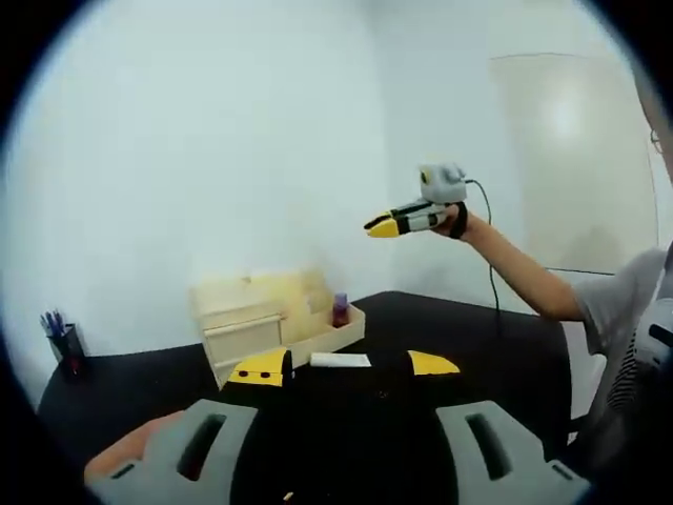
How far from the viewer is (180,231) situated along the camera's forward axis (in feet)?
1.318

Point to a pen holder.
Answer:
(63,346)

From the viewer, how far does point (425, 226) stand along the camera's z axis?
1.082 ft

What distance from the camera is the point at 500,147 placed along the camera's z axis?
0.532 meters

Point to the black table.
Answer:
(463, 338)

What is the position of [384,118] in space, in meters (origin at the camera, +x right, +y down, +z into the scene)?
(0.191, -0.593, 0.846)

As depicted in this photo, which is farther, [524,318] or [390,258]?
[390,258]

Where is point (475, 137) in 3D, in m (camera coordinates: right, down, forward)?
(0.462, -0.395, 0.586)

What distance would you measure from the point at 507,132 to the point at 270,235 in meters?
0.812

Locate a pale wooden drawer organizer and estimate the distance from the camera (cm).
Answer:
[258,316], 32.5 cm

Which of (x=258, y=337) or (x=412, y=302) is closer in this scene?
(x=258, y=337)

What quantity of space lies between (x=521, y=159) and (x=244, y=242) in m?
0.851

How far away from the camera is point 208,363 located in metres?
0.358

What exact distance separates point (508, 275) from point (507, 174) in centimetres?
43.7

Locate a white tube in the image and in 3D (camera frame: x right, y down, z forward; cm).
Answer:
(340, 360), at (-0.2, 20.3, 38.6)

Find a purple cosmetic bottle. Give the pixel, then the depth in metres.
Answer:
(340,308), 0.494 metres

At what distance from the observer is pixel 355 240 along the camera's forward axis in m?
0.774

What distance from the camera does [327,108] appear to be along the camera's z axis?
650 millimetres

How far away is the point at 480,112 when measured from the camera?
1.805 feet

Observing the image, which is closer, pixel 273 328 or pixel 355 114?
pixel 273 328

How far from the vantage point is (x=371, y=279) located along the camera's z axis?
0.844 meters

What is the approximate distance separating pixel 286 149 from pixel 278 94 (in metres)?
0.192
